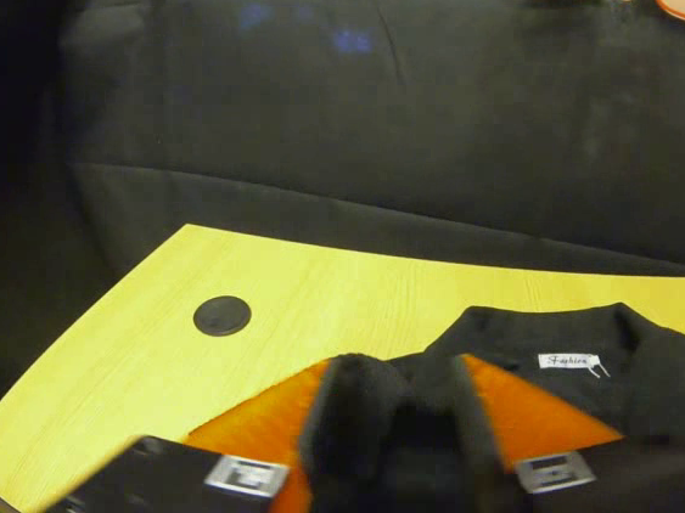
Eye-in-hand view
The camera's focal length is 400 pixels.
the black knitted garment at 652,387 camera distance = 18.6 centimeters
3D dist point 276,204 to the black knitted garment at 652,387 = 51.2 centimeters
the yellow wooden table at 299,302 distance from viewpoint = 32.4 centimeters
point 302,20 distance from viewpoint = 39.1 centimeters
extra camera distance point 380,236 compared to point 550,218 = 8.7 centimeters
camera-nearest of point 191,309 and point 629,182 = point 191,309
